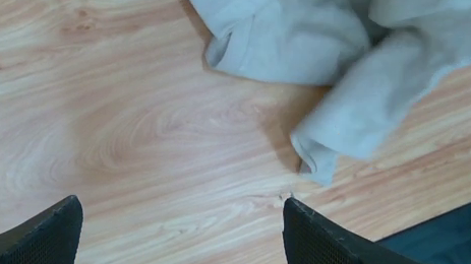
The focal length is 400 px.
How far to go forward till I'm level with the cloth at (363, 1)? ~10.1 inches
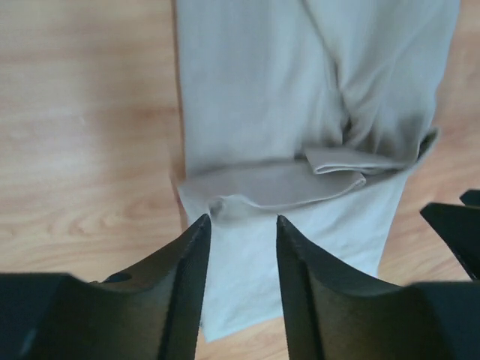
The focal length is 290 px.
How far to go forward till I'm level with the cloth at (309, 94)? ~4.5 inches
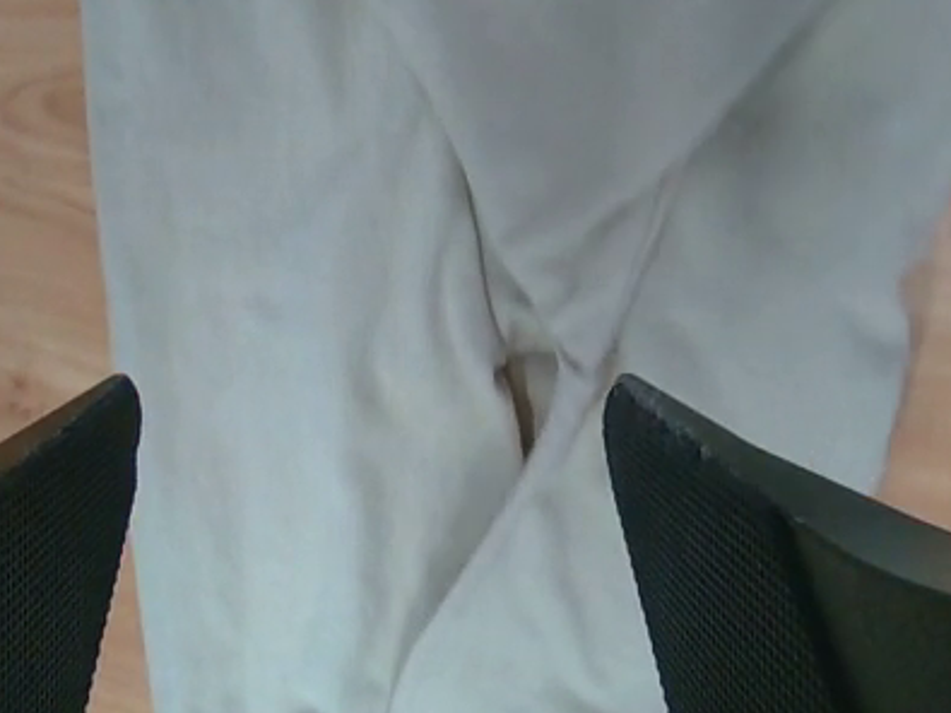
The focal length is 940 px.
How far to go forward till I'm level with the cloth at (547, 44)? ~3.7 inches
